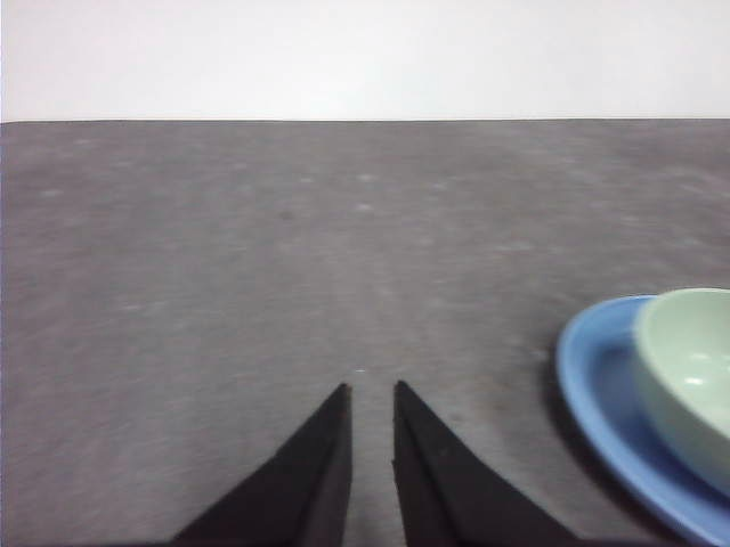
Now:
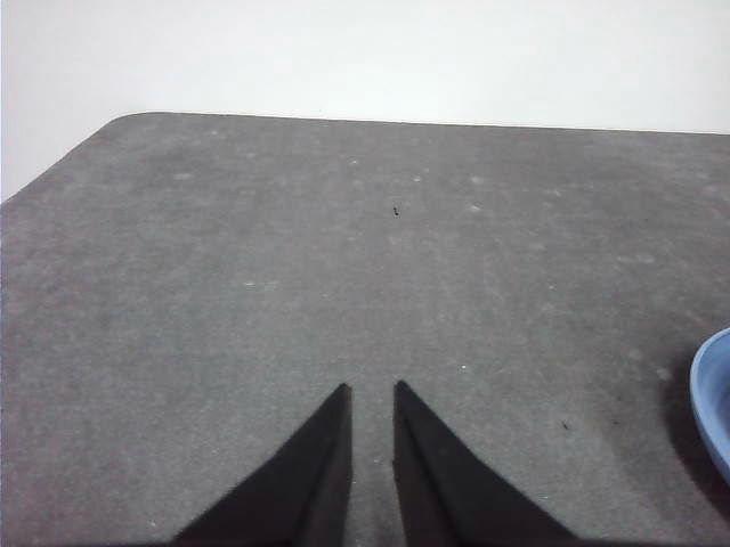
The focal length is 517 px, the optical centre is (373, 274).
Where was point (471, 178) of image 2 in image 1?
[359, 176]
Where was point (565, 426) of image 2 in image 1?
[455, 417]
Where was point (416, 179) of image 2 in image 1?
[305, 180]
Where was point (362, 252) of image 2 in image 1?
[253, 262]
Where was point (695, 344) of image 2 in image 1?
[565, 324]
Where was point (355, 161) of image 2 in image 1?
[241, 164]
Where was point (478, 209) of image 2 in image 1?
[367, 208]
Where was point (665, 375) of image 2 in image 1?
[542, 357]
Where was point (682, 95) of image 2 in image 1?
[548, 85]
